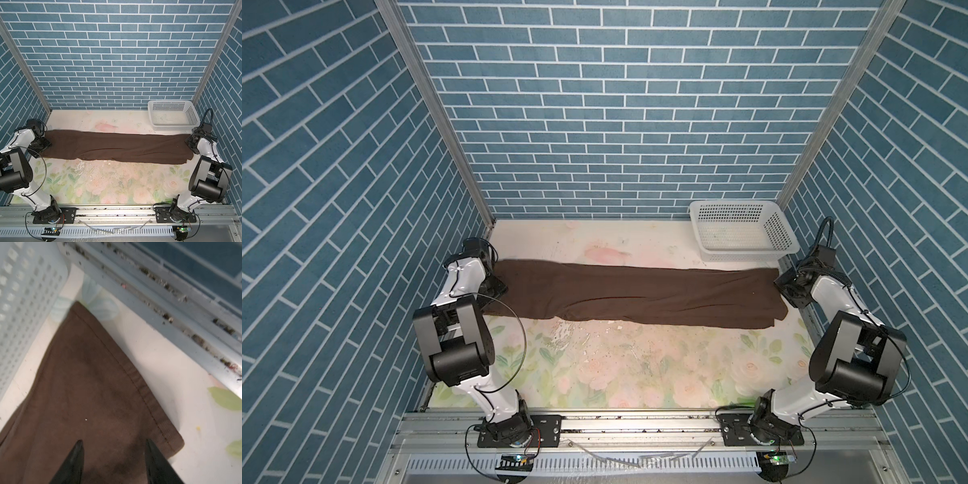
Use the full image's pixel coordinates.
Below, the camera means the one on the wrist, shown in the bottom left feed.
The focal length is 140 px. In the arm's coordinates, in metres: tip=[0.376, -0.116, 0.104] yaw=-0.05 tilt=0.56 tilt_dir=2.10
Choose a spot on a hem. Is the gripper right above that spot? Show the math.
Hem: pixel (136, 376)
Where the gripper would land: (131, 408)
Gap right in the picture ≈ 0.005 m
Gap up in the picture ≈ 0.038 m
Picture right, in the arm's axes = (cos(yaw), sin(yaw)) = (cos(-0.05), sin(-0.05)) = (0.999, -0.050)
Picture up, in the arm's axes = (-sin(yaw), cos(yaw)) = (0.050, 0.999)
Move = gap right · picture right + gap up · picture up = 0.005 · (0.999, -0.050) + 0.038 · (0.050, 0.999) = (0.007, 0.038) m
Target = tip + move = (0.376, -0.116) + (0.007, 0.038) = (0.383, -0.078) m
Distance to move = √(0.007² + 0.038²) = 0.039 m
Lined up (within 0.02 m)? 0.039 ≥ 0.02, so no
